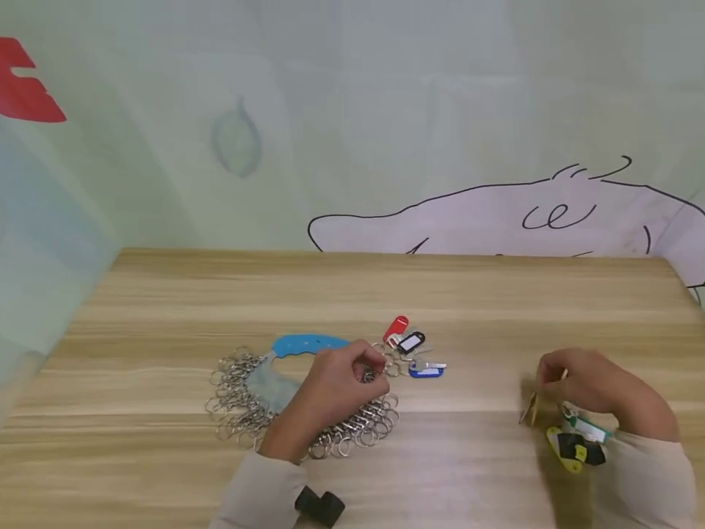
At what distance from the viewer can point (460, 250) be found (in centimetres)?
63.7

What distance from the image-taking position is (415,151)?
1.501ft

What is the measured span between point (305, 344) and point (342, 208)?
233 mm

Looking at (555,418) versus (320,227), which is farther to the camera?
(320,227)

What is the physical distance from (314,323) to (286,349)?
0.057m

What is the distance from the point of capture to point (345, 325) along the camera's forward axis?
1.784 feet

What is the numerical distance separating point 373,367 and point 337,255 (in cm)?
24.1

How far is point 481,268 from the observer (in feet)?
2.026

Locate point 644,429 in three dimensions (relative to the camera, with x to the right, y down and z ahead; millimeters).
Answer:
(267, 167, 304)

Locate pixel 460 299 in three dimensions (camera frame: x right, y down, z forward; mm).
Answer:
(178, 64, 575)

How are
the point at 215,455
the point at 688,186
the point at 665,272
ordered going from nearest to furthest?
1. the point at 215,455
2. the point at 688,186
3. the point at 665,272

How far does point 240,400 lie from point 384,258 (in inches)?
12.74

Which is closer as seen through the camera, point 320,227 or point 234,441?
point 234,441

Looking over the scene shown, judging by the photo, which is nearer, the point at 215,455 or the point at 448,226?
the point at 215,455

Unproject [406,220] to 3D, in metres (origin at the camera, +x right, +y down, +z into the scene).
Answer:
(0.089, -0.080, 0.579)

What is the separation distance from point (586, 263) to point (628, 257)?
8.4 cm

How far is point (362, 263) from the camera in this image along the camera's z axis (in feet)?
2.051

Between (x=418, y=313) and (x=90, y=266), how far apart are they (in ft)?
1.696

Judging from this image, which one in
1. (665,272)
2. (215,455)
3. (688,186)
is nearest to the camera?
(215,455)

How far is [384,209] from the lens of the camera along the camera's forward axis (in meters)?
0.556

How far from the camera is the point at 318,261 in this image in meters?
0.623

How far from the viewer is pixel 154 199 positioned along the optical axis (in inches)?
21.91

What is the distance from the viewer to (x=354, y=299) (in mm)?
581
